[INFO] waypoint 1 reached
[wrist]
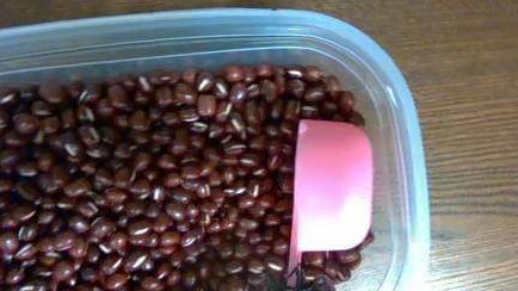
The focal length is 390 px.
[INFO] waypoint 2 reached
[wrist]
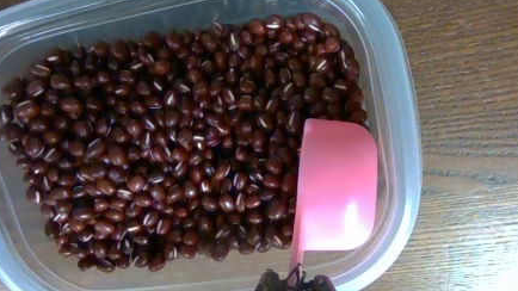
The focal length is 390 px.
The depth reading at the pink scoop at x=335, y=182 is 4.3 inches.
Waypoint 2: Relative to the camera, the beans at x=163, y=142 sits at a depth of 6.4 inches.
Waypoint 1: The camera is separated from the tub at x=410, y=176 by 7.6 inches.
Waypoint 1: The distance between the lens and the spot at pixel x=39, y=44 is 7.0 inches.
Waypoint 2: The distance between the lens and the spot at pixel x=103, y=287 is 6.4 inches.
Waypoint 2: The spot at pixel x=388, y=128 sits 4.7 inches from the camera.
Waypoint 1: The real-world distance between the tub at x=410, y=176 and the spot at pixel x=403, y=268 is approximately 2.0 inches.
